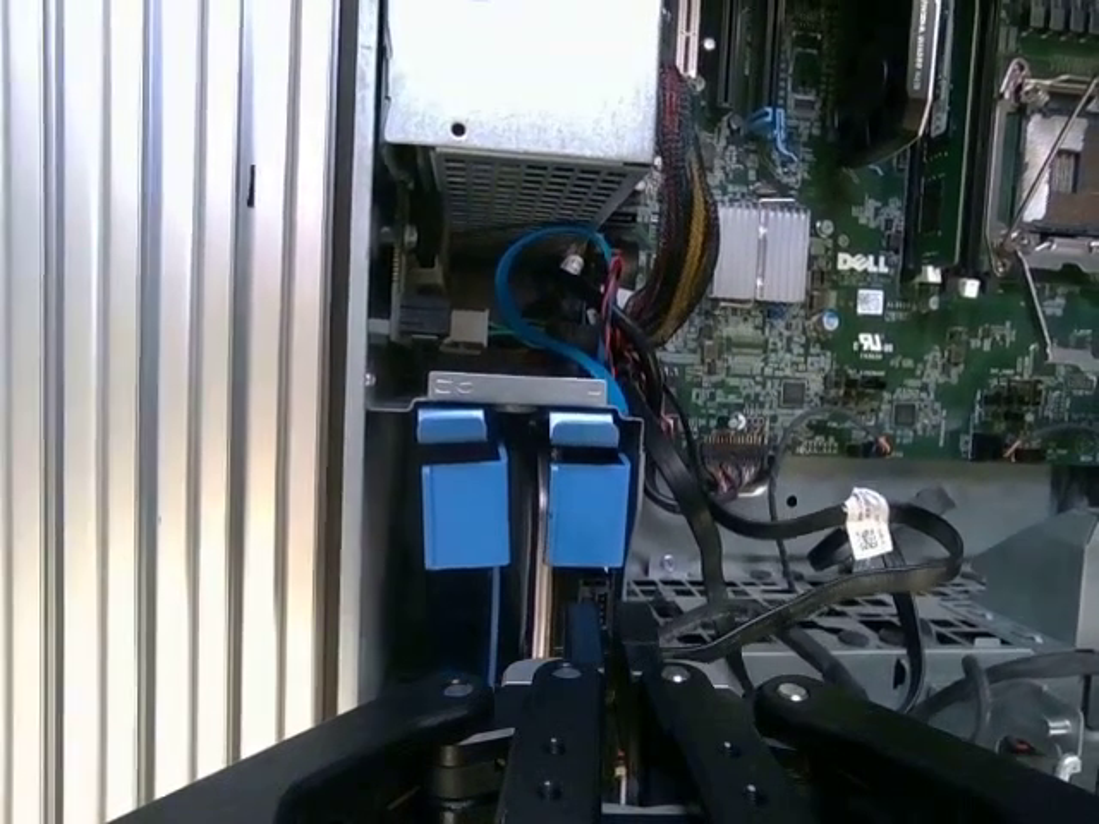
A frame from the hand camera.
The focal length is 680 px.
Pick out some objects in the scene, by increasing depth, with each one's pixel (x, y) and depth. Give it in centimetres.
- silver heatsink: [524, 112], 15.3 cm
- blue plastic drive caddy: [466, 514], 16.7 cm
- blue plastic drive caddy: [589, 476], 17.0 cm
- black cable: [976, 677], 20.6 cm
- black cable: [680, 479], 20.7 cm
- black cable: [663, 454], 21.0 cm
- black cable: [1072, 663], 21.3 cm
- blue cable: [509, 311], 22.7 cm
- black cable: [909, 618], 24.9 cm
- silver heatsink: [763, 246], 30.2 cm
- black cable: [653, 493], 31.2 cm
- green motherboard: [957, 366], 32.7 cm

